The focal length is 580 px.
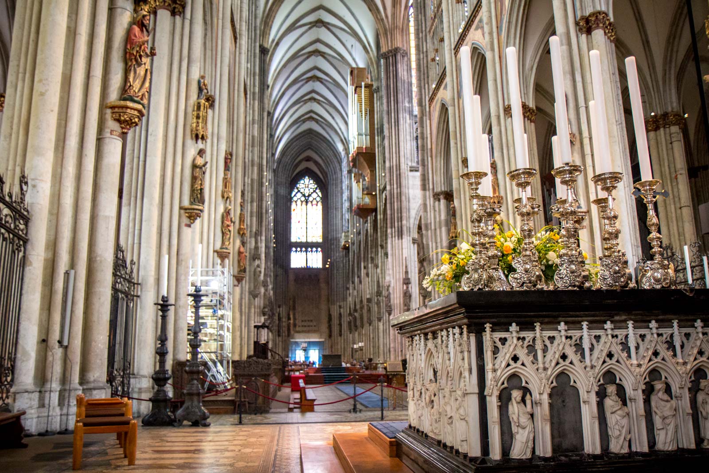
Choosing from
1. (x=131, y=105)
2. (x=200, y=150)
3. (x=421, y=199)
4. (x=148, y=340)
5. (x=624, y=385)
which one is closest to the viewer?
(x=624, y=385)

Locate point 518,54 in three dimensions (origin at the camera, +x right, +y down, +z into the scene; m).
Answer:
(3.59, -3.98, 12.71)

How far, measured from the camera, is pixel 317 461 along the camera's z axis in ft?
13.9

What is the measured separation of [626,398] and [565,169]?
133 centimetres

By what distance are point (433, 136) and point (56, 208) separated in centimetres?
1479

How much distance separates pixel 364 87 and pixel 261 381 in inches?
887

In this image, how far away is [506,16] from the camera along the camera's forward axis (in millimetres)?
12383

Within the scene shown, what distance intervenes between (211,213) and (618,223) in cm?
881

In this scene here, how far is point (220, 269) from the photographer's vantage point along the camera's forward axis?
12156 millimetres

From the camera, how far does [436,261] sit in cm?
1966

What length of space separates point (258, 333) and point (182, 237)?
13.2 metres

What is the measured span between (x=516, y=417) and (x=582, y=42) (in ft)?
26.2

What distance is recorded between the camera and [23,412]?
5.02 meters

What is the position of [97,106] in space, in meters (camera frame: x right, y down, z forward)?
(-3.09, -1.56, 6.97)

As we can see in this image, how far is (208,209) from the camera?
43.7 ft

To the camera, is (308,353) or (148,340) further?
(308,353)

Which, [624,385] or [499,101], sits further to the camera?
[499,101]

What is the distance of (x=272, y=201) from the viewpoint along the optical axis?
41.4 m

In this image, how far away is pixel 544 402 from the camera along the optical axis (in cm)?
269

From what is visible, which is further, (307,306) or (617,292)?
(307,306)

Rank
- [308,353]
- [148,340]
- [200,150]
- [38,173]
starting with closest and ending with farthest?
[38,173]
[148,340]
[200,150]
[308,353]

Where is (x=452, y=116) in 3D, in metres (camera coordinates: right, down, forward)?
(2.60, -3.19, 15.41)

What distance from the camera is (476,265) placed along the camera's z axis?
3.18 metres
